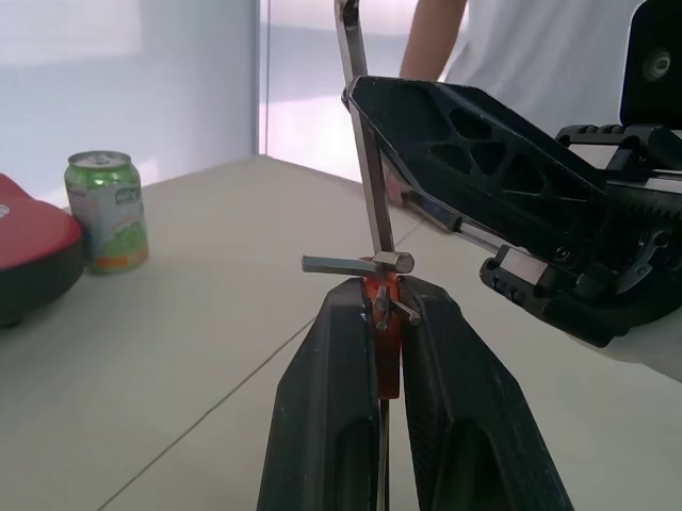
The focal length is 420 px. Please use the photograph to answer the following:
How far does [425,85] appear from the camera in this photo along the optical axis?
0.277ft

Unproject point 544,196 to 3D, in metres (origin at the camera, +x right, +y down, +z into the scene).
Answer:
(0.046, -0.014, 0.095)

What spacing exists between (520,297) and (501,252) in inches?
0.61

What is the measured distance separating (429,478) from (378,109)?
6.8 centimetres

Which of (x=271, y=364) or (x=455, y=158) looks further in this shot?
(x=271, y=364)

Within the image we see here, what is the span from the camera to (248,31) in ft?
3.139

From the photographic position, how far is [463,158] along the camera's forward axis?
8.8 centimetres

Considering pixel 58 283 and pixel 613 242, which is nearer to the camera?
pixel 613 242

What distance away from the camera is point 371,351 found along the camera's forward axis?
0.069m

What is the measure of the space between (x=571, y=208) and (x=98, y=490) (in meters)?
0.284

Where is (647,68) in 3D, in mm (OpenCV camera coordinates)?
(87, -54, 119)

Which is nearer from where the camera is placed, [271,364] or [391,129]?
[391,129]

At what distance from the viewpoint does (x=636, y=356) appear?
0.113 metres

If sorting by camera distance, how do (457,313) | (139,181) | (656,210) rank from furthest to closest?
(139,181) > (656,210) > (457,313)

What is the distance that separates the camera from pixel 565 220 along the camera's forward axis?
0.099m

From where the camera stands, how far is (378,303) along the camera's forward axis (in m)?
0.087

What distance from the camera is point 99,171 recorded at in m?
0.396

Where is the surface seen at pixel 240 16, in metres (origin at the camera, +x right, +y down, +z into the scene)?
(-0.226, -0.535, 0.919)

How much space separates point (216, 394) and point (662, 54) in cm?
30.9

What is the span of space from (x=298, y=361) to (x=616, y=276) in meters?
0.087

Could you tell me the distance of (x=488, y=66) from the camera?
2.164 feet

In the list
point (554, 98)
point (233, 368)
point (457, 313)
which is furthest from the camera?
point (554, 98)

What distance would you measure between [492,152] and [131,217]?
16.71 inches
